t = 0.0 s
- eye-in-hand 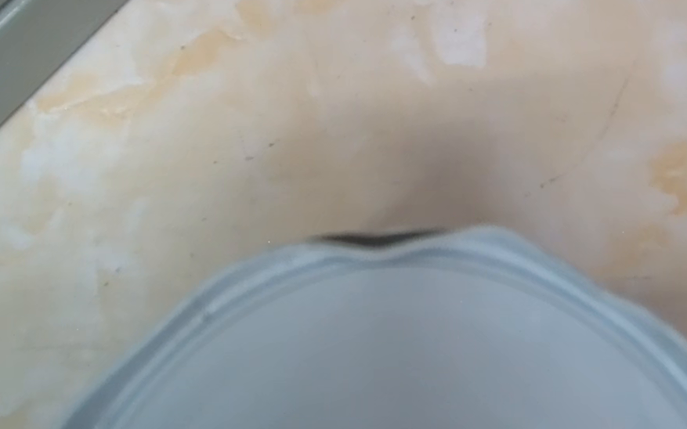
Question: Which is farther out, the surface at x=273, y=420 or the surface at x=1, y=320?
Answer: the surface at x=1, y=320

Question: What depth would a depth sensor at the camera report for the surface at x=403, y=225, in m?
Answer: 0.116 m

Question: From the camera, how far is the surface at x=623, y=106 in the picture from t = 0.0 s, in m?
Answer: 0.110 m

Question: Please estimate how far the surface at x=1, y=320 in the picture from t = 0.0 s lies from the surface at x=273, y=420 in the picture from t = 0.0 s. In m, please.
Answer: 0.083 m

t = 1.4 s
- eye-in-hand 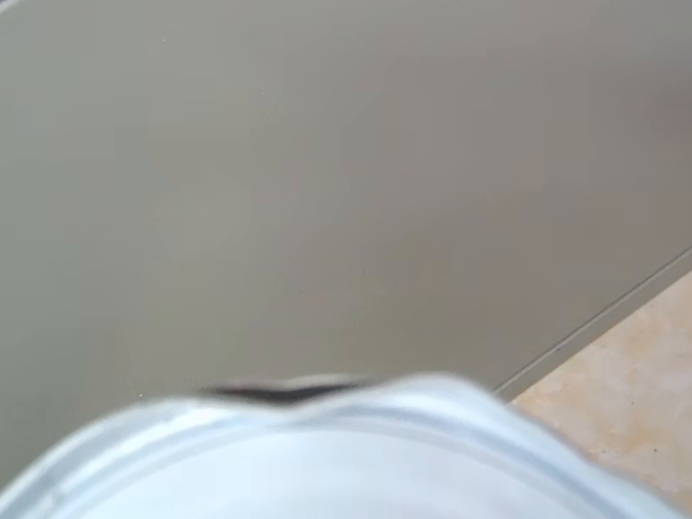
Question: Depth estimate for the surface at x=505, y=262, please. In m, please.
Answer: 0.309 m

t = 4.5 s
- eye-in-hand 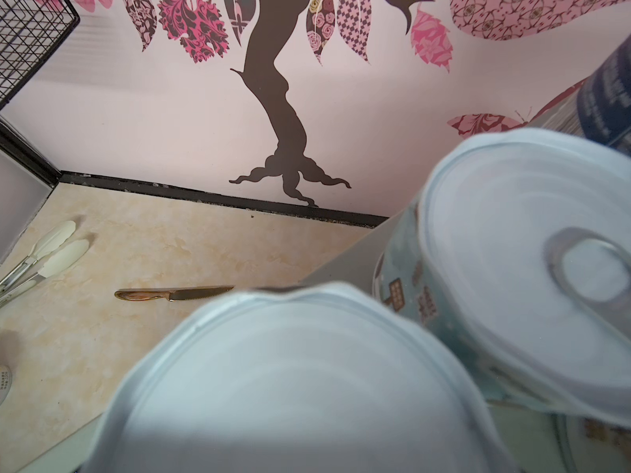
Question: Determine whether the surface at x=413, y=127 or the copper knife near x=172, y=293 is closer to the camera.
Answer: the surface at x=413, y=127

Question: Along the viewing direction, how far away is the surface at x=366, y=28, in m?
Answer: 0.297 m

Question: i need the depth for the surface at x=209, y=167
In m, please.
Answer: 0.528 m

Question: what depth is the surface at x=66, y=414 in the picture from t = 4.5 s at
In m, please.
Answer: 0.390 m

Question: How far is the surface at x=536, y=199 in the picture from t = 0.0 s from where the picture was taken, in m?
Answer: 0.112 m

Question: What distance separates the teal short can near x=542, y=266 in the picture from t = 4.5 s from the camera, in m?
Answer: 0.073 m

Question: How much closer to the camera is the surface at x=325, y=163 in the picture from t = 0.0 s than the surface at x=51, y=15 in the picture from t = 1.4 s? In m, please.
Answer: 0.027 m

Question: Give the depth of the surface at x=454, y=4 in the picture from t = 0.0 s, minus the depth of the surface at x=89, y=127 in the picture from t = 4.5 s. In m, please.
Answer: -0.350 m

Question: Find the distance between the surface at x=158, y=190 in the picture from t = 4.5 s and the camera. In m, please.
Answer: 0.574 m

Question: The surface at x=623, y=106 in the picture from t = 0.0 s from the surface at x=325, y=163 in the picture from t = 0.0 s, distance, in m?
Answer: 0.068 m

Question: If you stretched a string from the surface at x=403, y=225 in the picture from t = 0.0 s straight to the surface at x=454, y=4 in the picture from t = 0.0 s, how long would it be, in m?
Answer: 0.051 m

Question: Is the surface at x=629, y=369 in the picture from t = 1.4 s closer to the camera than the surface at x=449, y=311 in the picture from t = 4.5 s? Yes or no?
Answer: no

